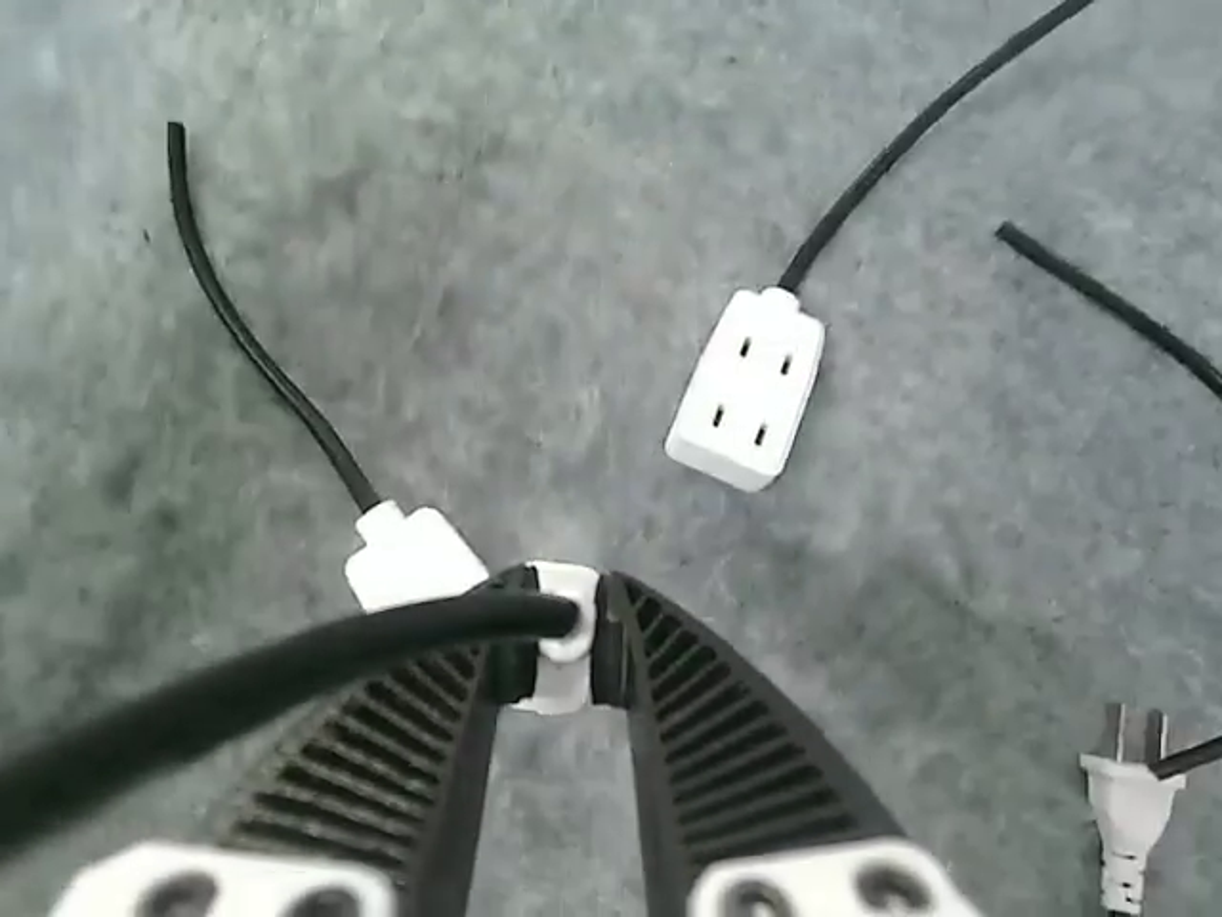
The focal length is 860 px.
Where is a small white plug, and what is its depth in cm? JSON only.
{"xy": [413, 558], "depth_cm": 21.5}
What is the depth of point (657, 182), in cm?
25.9
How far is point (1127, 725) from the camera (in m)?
0.24
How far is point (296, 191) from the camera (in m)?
0.25
